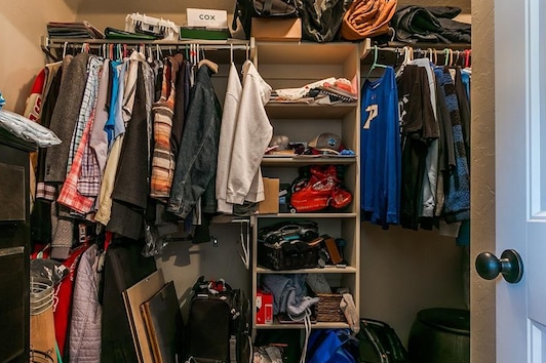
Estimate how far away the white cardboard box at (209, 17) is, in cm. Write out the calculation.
Edges: (186, 17), (227, 20)
True span ≈ 22.0 cm
Span in the image = √((227 − 186)² + (20 − 17)²) = 41 px
Focal length ≈ 340 px
Depth = focal length × true span ÷ span in the image = 340 × 22.0 ÷ 41 = 182.4 cm
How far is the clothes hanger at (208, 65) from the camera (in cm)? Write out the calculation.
Edges: (198, 62), (218, 69)
True span ≈ 10.6 cm
Span in the image = √((218 − 198)² + (69 − 62)²) = 21 px
Depth = focal length × true span ÷ span in the image = 340 × 10.6 ÷ 21 = 171.6 cm
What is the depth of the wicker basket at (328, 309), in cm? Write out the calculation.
Edges: (314, 314), (344, 314)
True span ≈ 16.4 cm
Span in the image = 344 − 314 = 30 px
Depth = focal length × true span ÷ span in the image = 340 × 16.4 ÷ 30 = 185.9 cm
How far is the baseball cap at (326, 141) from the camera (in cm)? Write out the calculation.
Edges: (308, 143), (341, 146)
True span ≈ 19.0 cm
Span in the image = √((341 − 308)² + (146 − 143)²) = 33 px
Depth = focal length × true span ÷ span in the image = 340 × 19.0 ÷ 33 = 195.8 cm
